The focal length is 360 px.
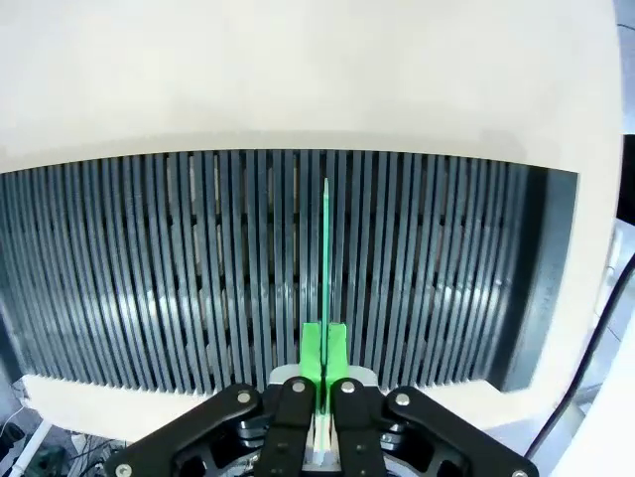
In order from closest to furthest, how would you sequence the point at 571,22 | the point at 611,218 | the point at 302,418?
the point at 302,418 < the point at 571,22 < the point at 611,218

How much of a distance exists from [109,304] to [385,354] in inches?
8.08

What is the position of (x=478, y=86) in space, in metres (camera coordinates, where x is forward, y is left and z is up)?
(0.220, -0.117, 0.116)

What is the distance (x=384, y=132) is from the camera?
22.6cm

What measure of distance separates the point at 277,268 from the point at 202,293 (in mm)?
54

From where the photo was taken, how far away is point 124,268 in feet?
0.707

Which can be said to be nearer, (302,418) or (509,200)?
(302,418)

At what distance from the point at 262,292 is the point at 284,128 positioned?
107 millimetres

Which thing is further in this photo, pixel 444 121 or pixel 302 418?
pixel 444 121

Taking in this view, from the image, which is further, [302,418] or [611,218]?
[611,218]

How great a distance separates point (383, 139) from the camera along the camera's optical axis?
0.227 m

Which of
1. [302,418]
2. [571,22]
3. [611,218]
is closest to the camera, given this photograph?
[302,418]

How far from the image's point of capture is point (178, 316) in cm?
22.8

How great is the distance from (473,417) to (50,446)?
2.209 metres

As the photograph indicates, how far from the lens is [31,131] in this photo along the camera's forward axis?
0.199 metres

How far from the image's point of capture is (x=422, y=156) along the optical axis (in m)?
0.214

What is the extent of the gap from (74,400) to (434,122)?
39.8cm

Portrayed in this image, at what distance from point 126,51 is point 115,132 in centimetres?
5.8

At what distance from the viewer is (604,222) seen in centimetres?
26.1

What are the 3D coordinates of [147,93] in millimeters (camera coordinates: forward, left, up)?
(204, 114, 103)

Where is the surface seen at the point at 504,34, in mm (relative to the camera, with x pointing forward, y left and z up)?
(208, -142, 162)

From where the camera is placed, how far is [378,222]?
220mm

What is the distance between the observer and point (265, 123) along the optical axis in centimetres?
21.8
